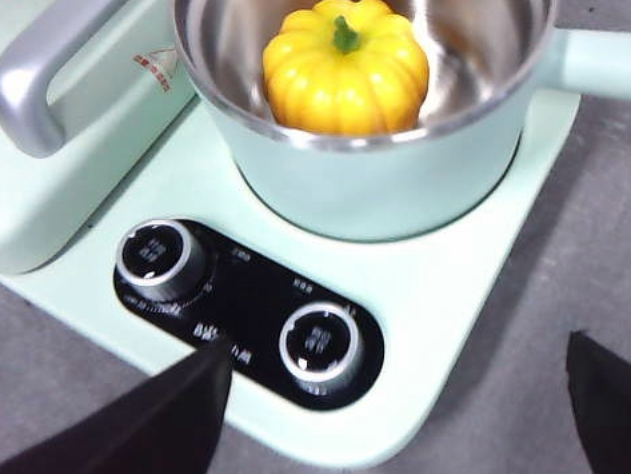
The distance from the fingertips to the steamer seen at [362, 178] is 11.6 cm.
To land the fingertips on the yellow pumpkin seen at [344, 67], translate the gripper 2.4 cm left, 3.5 cm up and 16.9 cm forward.
